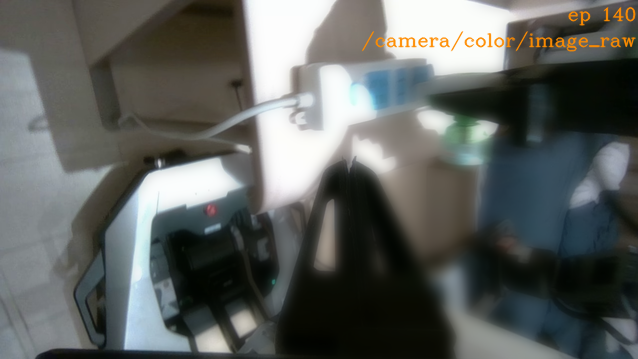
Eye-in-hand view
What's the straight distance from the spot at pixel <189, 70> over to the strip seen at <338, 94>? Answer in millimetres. 802mm.
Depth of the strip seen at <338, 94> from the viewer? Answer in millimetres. 272mm.
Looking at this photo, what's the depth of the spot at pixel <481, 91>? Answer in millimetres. 258mm.
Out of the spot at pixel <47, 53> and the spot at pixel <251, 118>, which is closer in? The spot at pixel <251, 118>.
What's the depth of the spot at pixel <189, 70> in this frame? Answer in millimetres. 928mm.
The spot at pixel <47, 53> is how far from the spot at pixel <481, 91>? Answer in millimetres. 919mm.
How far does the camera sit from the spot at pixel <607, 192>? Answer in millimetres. 1852mm.
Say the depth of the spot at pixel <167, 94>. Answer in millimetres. 908mm.
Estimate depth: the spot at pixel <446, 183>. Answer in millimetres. 1789mm.
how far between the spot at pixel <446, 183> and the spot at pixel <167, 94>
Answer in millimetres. 1458mm.
